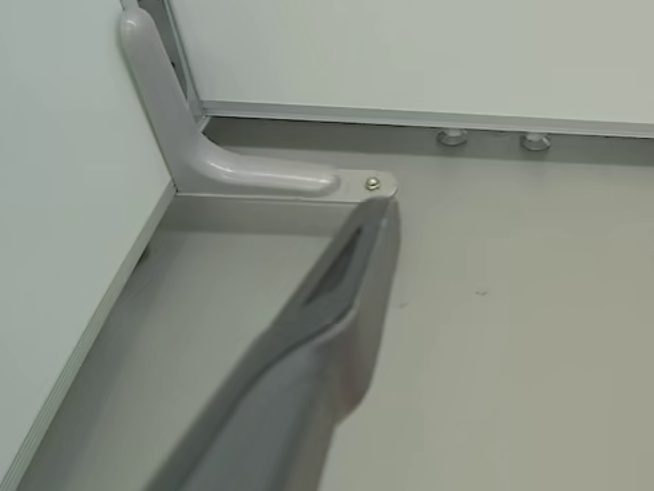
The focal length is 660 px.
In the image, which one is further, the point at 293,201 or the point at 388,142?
the point at 388,142

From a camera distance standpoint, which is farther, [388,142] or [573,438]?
[388,142]

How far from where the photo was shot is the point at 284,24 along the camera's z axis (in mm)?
641

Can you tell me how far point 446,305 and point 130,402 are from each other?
0.873 ft

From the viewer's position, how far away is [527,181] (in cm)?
70.4

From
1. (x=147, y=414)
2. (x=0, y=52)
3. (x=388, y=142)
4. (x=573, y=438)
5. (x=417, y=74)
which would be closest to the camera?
(x=0, y=52)

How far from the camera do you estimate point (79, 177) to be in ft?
1.660

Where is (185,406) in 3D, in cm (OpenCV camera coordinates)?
(-10.6, 12.6, 57.9)

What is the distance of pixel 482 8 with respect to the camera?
0.588 meters

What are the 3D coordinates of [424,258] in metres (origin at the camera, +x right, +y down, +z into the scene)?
(0.095, 0.014, 0.649)

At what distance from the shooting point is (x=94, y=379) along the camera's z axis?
610 millimetres

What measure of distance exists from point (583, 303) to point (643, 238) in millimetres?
111

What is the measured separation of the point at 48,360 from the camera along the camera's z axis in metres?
0.497

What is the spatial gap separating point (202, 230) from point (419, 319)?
0.240 m

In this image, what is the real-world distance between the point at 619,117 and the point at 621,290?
19.2cm

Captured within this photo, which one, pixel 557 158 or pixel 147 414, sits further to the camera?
pixel 557 158

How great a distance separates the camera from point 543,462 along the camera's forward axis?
1.630 feet

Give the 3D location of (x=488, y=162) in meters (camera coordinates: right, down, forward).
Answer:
(0.181, -0.093, 0.733)

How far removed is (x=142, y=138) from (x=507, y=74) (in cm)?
33.5

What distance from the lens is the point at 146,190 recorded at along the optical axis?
1.953 feet

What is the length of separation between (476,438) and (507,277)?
16.4cm

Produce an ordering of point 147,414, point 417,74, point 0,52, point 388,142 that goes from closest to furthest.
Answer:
point 0,52 → point 147,414 → point 417,74 → point 388,142

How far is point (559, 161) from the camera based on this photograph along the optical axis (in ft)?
2.364
